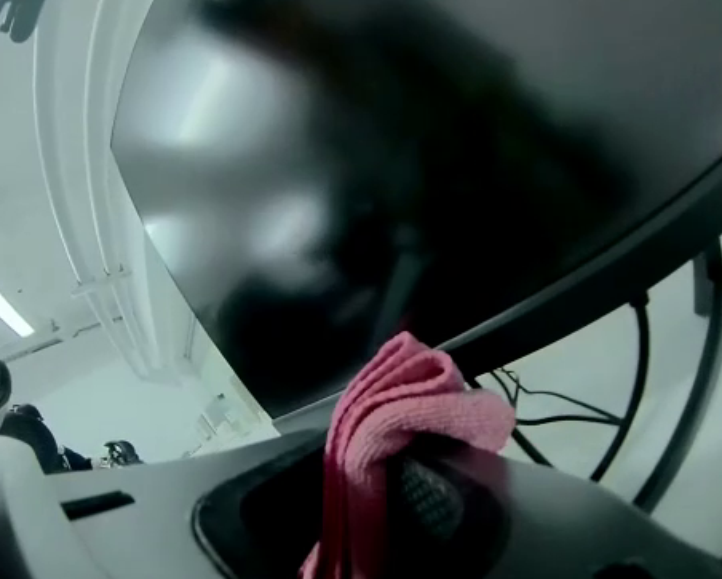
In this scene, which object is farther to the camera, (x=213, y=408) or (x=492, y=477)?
(x=213, y=408)

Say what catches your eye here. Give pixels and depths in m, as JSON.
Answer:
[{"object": "bunched pink cloth", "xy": [388, 405], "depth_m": 0.080}]

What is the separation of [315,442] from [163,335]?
9.414 feet

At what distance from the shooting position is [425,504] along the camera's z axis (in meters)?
0.064

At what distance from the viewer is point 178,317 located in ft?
6.210

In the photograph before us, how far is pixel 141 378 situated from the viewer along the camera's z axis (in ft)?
8.156

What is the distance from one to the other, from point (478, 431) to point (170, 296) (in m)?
2.180

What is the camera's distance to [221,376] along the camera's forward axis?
1.893 meters

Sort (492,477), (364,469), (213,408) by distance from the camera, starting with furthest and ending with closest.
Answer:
(213,408)
(364,469)
(492,477)

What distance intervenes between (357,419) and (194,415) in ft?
12.544

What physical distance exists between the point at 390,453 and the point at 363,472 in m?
0.013

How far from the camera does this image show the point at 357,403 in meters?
0.088

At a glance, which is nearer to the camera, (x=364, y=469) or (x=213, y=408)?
(x=364, y=469)

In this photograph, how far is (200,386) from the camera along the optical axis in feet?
9.132

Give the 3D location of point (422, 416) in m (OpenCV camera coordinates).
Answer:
(0.022, 0.043, 0.075)

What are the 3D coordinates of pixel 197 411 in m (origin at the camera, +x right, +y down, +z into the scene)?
(-2.273, 1.659, 2.675)

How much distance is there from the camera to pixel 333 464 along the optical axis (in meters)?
0.081

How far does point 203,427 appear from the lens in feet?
6.348
